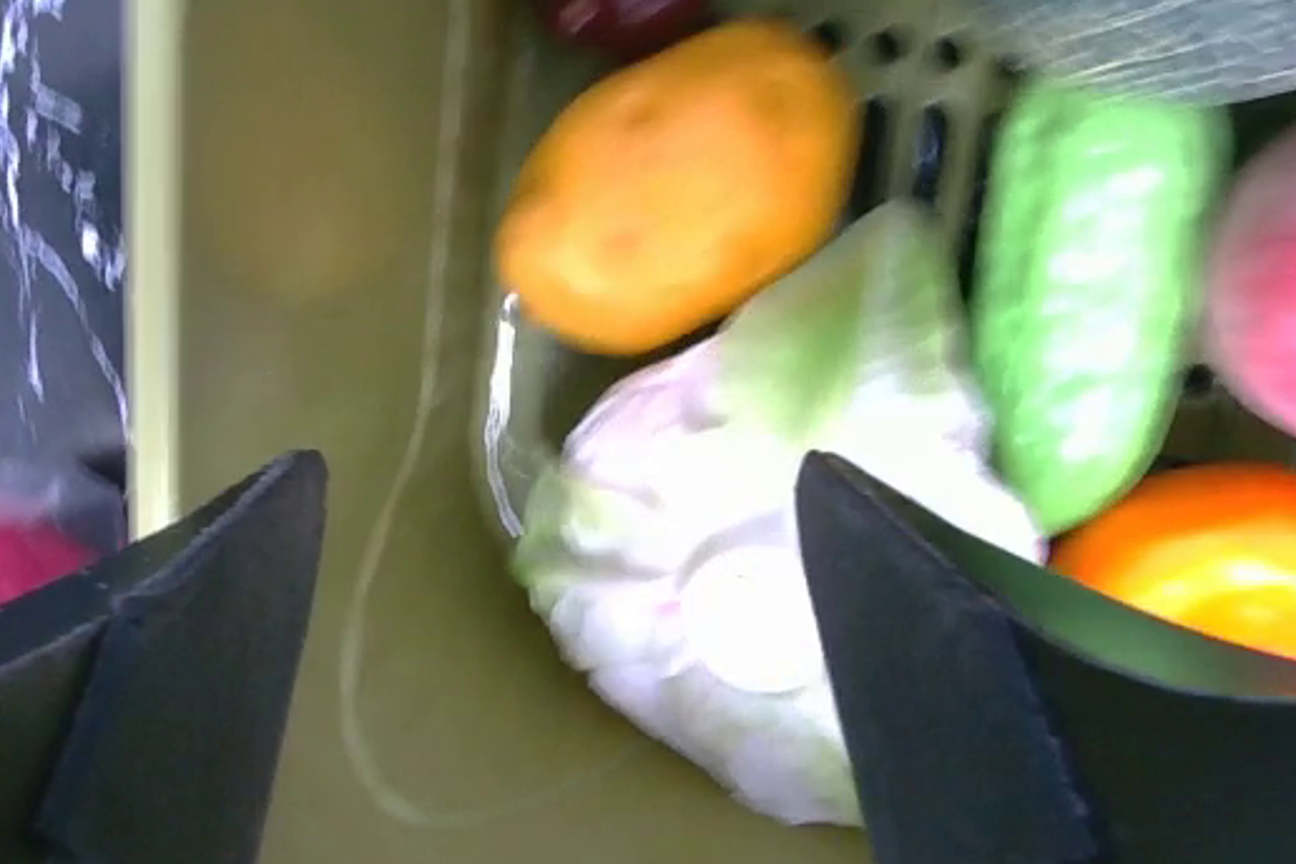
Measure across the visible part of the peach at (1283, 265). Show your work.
Actual size ≈ 6.0 cm
Edge pixels: (1283, 136), (1283, 428)
Size in the image = 428 - 136 = 292 px
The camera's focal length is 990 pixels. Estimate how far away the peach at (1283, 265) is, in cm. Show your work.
Distance = focal length × actual size / size in the image = 990 × 6.0 / 292 = 20.3 cm
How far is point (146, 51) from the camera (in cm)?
13.8
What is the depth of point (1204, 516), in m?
0.22
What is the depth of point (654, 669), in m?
0.23
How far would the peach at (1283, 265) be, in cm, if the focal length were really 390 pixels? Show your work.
Distance = focal length × actual size / size in the image = 390 × 6.0 / 292 = 8.0 cm
